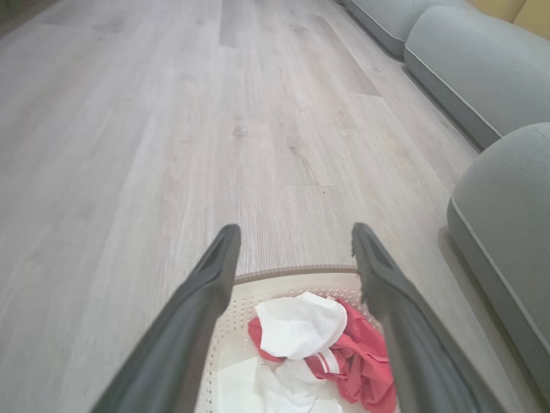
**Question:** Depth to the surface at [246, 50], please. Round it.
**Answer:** ~137 cm.

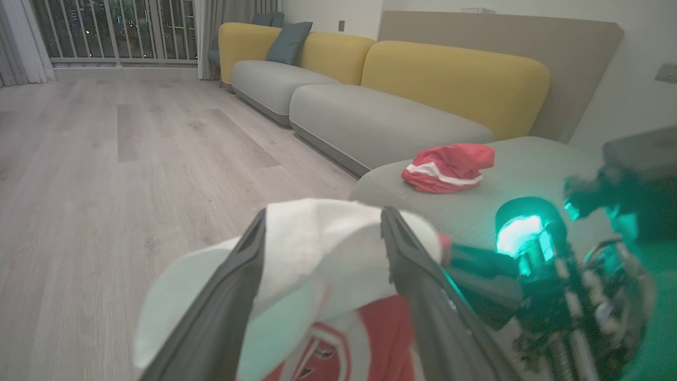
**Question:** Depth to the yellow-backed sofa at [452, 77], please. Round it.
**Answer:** ~154 cm.

